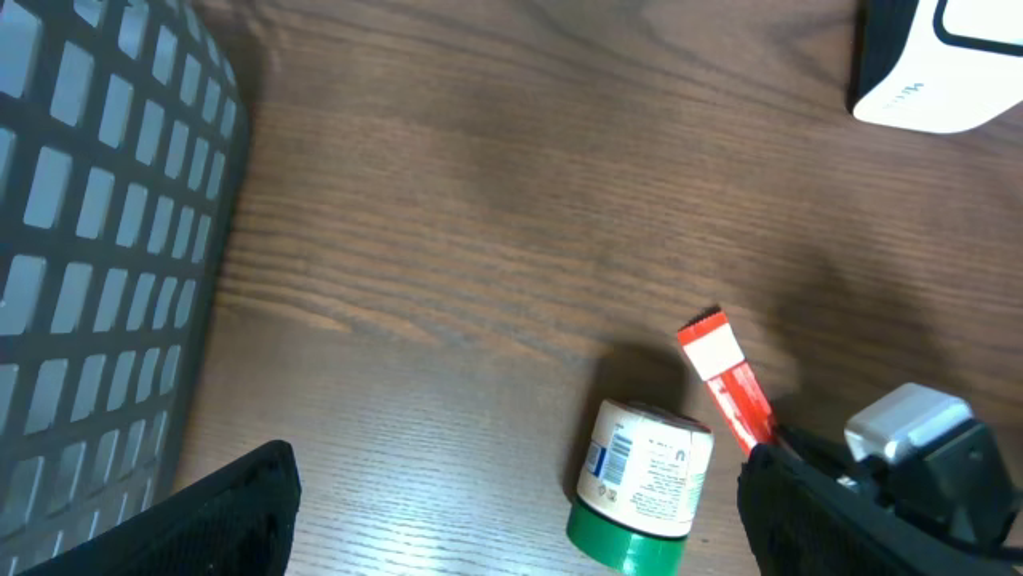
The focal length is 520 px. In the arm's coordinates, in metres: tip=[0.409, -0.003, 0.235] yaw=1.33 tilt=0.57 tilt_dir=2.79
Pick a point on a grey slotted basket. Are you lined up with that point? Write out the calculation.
Grey slotted basket: at (125, 127)
Where the gripper would land: (487, 380)
Error right in the image ≈ -0.147 m
Error up in the image ≈ 0.107 m
Image right, in the arm's axes = (cos(yaw), sin(yaw)) = (cos(1.33), sin(1.33)) = (0.238, 0.971)
Image up, in the arm's axes = (-sin(yaw), cos(yaw)) = (-0.971, 0.238)
Move = error right × image right + error up × image up = -0.147 × (0.238, 0.971) + 0.107 × (-0.971, 0.238) = (-0.139, -0.117) m
Goal = tip + move = (0.409, -0.003) + (-0.139, -0.117) = (0.270, -0.120) m
Distance to move = √((-0.139)² + (-0.117)²) = 0.182 m
Lined up (within 0.02 m)? 0.182 ≥ 0.02, so no
